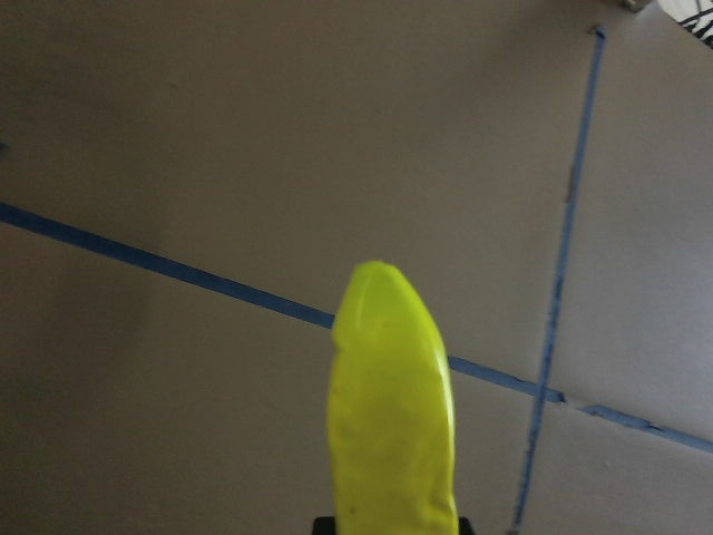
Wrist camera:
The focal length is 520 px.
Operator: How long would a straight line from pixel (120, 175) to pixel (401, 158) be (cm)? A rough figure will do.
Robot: 19
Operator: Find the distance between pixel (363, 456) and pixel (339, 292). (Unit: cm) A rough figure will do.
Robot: 24
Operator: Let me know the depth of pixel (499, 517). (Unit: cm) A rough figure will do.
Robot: 39
